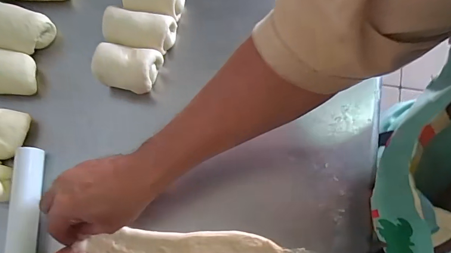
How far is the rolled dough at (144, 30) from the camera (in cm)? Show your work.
Endpoints: (101, 24), (176, 37)
Actual size ≈ 9.8 cm
Size in pixels = sqrt((176 - 101)^2 + (37 - 24)^2) = 76 px
Focal length ≈ 330 px
Distance from the camera = focal length * actual size / size in pixels = 330 * 9.8 / 76 = 42.6 cm
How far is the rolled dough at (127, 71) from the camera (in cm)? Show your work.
Endpoints: (91, 58), (157, 76)
Actual size ≈ 8.7 cm
Size in pixels = sqrt((157 - 91)^2 + (76 - 58)^2) = 68 px
Distance from the camera = focal length * actual size / size in pixels = 330 * 8.7 / 68 = 42.2 cm
